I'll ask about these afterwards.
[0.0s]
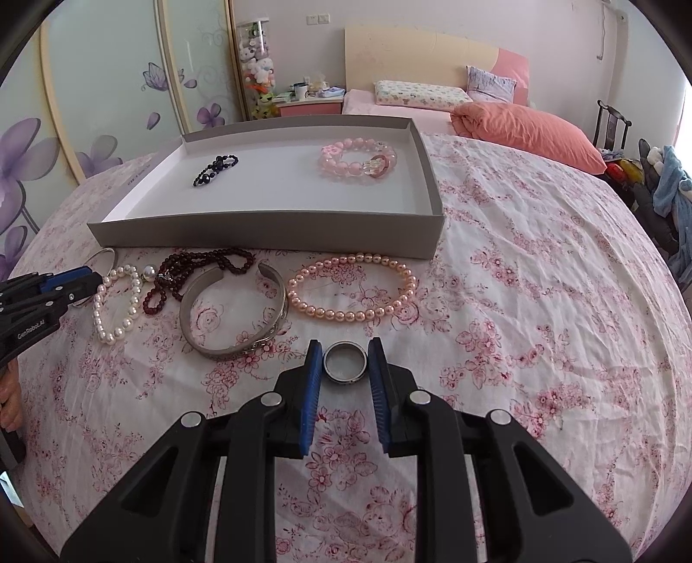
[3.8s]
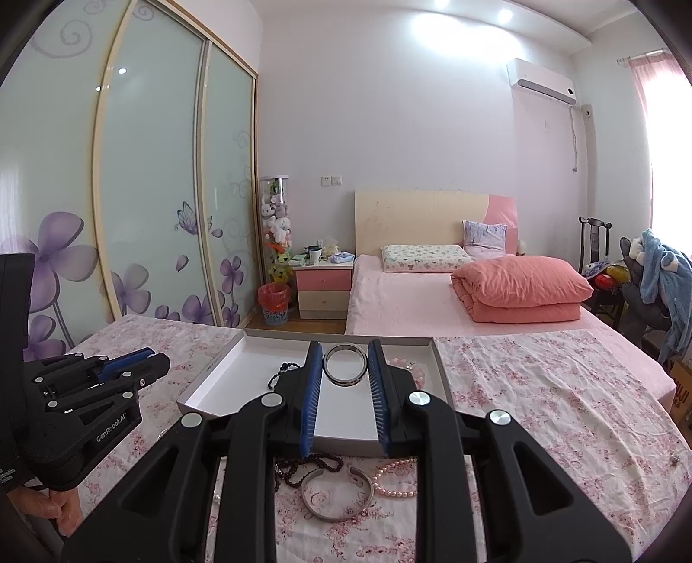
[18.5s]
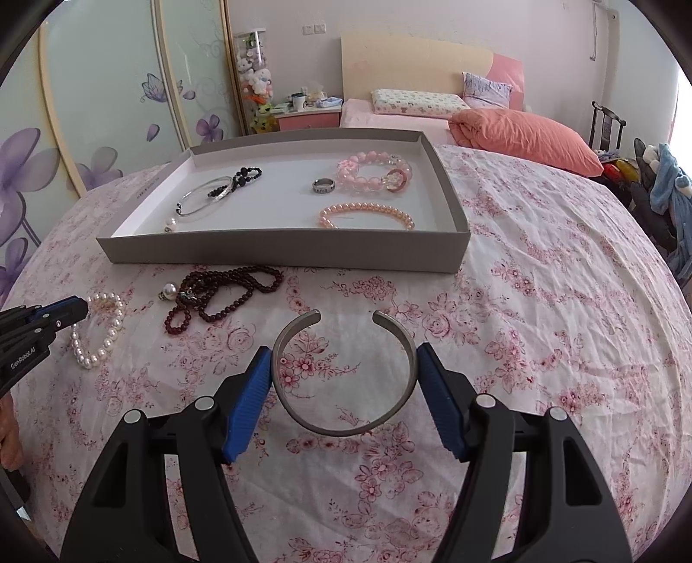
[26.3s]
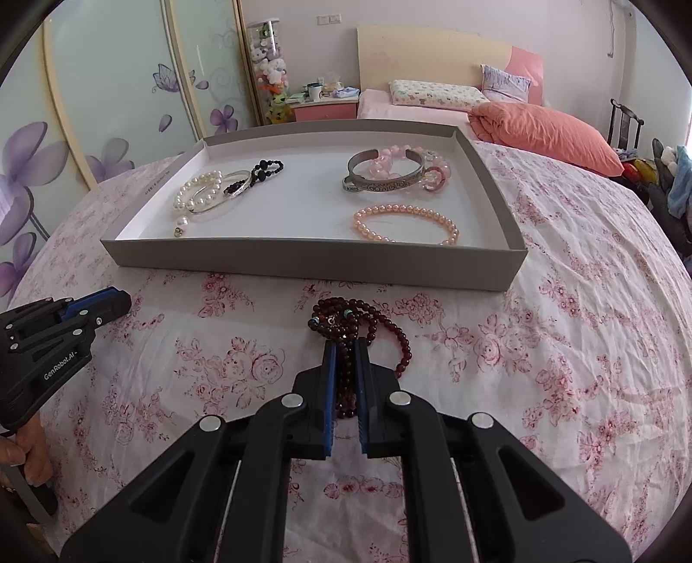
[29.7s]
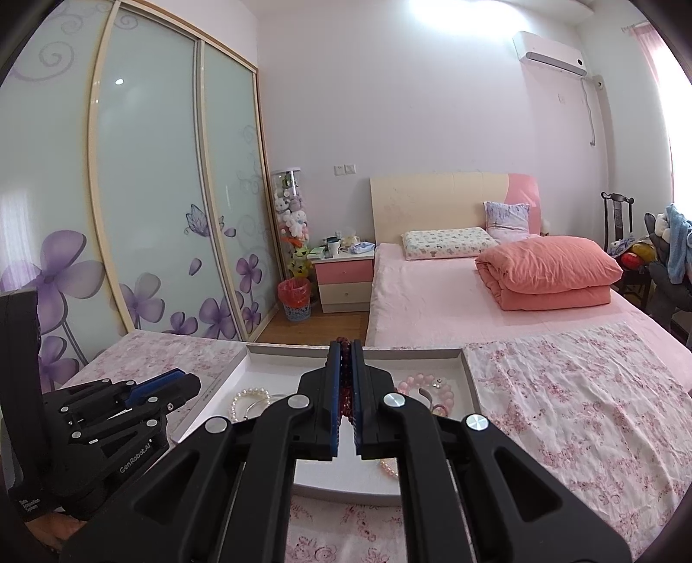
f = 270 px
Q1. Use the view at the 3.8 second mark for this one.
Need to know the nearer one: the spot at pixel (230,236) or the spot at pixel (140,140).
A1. The spot at pixel (140,140).

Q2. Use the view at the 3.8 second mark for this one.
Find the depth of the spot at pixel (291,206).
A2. About 227.0 cm.

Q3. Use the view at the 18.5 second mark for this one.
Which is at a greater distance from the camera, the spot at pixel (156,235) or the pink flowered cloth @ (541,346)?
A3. The spot at pixel (156,235).

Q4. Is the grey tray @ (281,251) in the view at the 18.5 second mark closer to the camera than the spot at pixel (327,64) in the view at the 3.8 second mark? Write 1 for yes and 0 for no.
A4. 1

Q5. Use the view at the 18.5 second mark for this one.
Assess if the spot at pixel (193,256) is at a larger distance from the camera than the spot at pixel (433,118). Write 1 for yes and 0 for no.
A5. 0

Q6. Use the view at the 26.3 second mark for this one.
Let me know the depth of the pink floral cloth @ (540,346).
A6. About 11.7 cm.

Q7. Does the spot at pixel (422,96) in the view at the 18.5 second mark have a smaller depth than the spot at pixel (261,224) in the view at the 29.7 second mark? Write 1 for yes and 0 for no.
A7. 1

